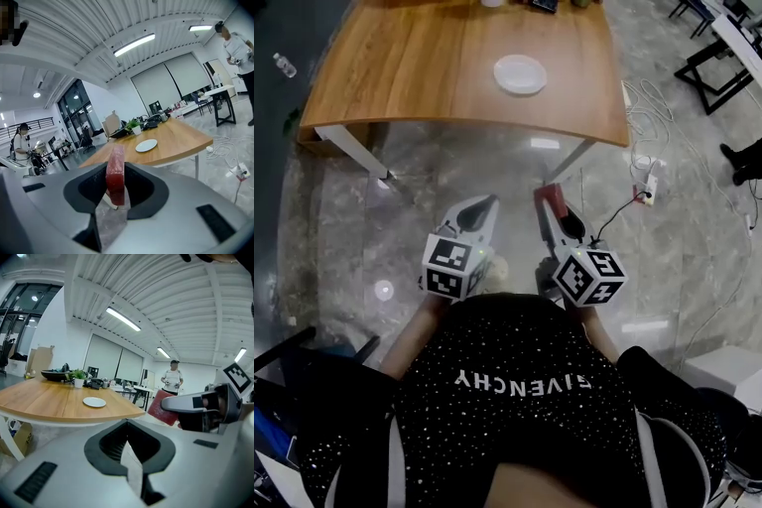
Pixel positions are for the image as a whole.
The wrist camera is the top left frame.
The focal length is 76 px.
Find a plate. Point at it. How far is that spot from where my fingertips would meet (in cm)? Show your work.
Where the fingertips would meet: pixel (113, 162), depth ≈ 10.7 cm
Plate: pixel (147, 145), depth ≈ 50.5 cm
Forward = object depth − fingertip depth = 50.5 − 10.7 = 39.8 cm
Right of the fingertips ≈ 20.9 cm
Down from the fingertips ≈ 7.4 cm
Total distance = √(forward² + right² + down²) = √(39.8² + 20.9² + 7.4²) = 45.6 cm
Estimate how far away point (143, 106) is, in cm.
327.8
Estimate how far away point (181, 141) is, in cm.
34.3
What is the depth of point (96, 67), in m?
2.19
